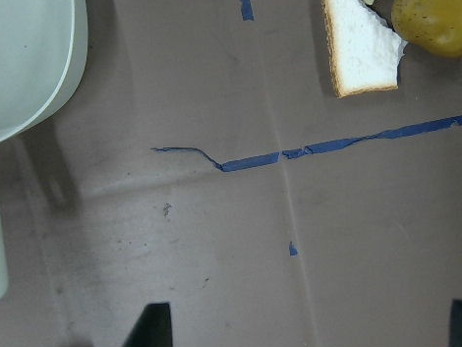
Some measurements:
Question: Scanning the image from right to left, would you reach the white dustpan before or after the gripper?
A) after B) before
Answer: A

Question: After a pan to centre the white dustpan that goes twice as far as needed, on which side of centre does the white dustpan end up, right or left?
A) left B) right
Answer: B

